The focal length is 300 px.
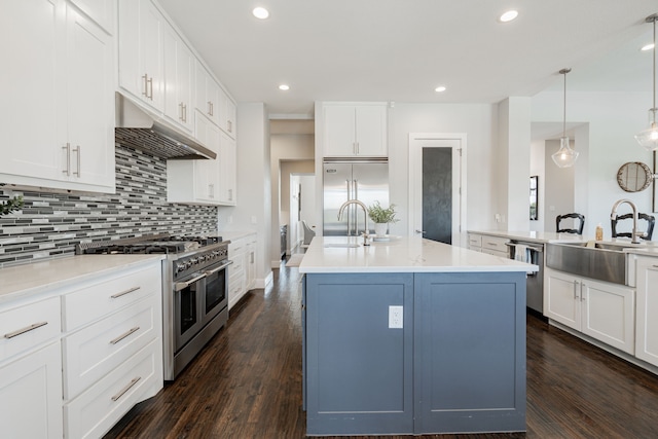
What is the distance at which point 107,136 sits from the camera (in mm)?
1838

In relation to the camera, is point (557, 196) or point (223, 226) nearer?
point (223, 226)

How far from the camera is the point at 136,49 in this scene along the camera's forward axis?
210 cm

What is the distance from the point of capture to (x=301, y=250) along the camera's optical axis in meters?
9.40

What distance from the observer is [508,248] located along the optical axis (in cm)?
351

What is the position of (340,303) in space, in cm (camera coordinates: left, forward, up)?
(-6, 151, -42)

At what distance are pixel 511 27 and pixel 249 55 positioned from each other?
248cm

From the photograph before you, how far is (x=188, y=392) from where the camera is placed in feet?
6.35

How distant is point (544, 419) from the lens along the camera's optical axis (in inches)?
65.1

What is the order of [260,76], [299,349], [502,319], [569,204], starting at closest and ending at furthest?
[502,319], [299,349], [260,76], [569,204]

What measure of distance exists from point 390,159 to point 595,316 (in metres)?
2.96

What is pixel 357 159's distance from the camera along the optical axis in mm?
4492

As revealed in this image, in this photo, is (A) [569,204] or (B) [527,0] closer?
(B) [527,0]

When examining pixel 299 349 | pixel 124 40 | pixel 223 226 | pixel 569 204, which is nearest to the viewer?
pixel 124 40

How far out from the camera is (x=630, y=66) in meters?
3.74

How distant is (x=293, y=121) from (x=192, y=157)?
290 cm

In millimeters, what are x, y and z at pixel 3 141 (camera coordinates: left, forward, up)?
(1352, 1252, 325)

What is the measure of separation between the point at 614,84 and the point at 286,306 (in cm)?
556

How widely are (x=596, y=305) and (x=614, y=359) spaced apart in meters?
0.40

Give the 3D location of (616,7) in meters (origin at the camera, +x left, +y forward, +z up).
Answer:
(-2.31, 2.43, 1.71)

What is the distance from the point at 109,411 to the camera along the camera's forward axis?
4.85 feet

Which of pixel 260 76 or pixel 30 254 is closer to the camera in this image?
pixel 30 254

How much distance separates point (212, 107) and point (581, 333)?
4.38m
